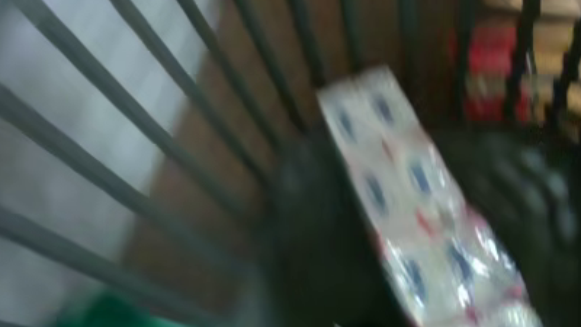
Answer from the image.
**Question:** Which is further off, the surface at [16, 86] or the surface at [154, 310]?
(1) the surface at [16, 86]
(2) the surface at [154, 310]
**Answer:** 2

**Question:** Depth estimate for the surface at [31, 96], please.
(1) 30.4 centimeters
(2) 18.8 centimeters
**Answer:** 2

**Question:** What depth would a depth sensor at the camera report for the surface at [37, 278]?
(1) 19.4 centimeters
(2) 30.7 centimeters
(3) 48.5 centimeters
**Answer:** 1

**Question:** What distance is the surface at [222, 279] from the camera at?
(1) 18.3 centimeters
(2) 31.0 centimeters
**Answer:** 2

